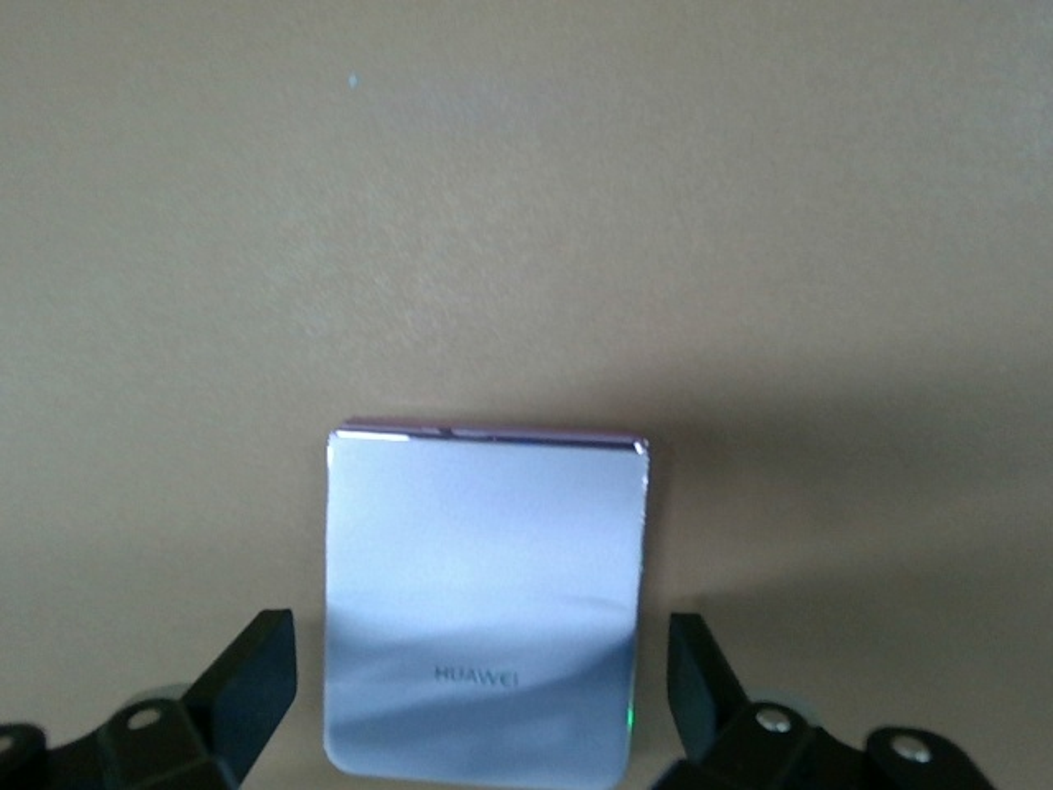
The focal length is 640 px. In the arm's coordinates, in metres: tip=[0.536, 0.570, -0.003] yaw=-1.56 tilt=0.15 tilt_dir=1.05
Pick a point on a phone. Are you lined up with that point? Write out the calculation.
Phone: pixel (484, 547)
Spot straight below the gripper: (488, 629)
Error right in the picture ≈ 0.002 m
Error up in the picture ≈ 0.027 m
Picture right, in the arm's axes = (cos(yaw), sin(yaw)) = (cos(-1.56), sin(-1.56)) = (0.011, -1.000)
Picture up, in the arm's axes = (-sin(yaw), cos(yaw)) = (1.000, 0.011)
Move = error right · picture right + error up · picture up = 0.002 · (0.011, -1.000) + 0.027 · (1.000, 0.011) = (0.027, -0.002) m
Goal = tip + move = (0.536, 0.570) + (0.027, -0.002) = (0.563, 0.568) m
Distance to move = √(0.027² + (-0.002)²) = 0.027 m
Lined up (within 0.02 m)? 0.027 ≥ 0.02, so no
